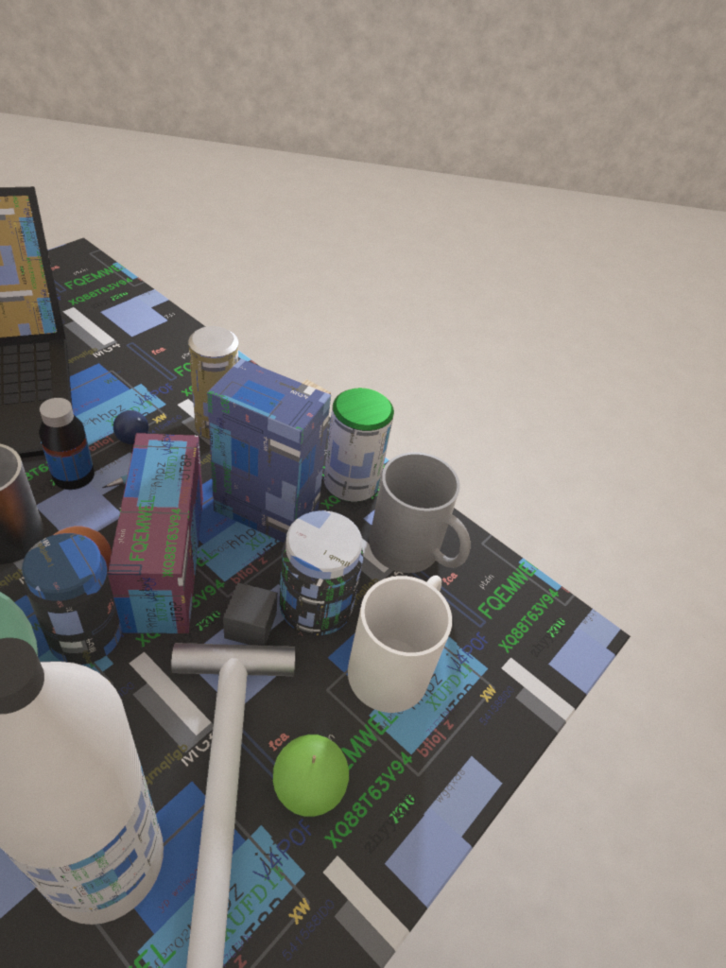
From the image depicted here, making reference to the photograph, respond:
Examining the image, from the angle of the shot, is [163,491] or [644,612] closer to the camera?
[163,491]

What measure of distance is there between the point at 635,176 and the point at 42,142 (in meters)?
2.49

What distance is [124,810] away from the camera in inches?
16.27

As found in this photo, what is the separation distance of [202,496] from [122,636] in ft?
0.60

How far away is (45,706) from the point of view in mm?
337

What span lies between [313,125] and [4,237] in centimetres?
246.2

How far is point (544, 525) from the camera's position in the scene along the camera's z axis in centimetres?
181.2

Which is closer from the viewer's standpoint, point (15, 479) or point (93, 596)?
point (93, 596)

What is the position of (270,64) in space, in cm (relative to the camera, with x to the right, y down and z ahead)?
(-36.6, -166.3, 282.1)

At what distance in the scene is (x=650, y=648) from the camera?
1602 mm

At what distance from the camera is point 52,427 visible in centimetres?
72.4

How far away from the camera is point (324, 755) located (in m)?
0.57

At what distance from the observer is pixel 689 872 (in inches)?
50.85

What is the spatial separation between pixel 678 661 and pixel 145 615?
4.360 ft

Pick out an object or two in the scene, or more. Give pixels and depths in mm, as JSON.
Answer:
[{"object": "block", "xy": [250, 614], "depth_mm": 660}, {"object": "ball", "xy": [129, 425], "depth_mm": 811}]

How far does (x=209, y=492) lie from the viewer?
804mm

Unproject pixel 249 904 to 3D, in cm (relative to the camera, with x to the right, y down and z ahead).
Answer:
(-8.6, 31.9, 54.0)

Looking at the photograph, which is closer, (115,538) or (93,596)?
(93,596)
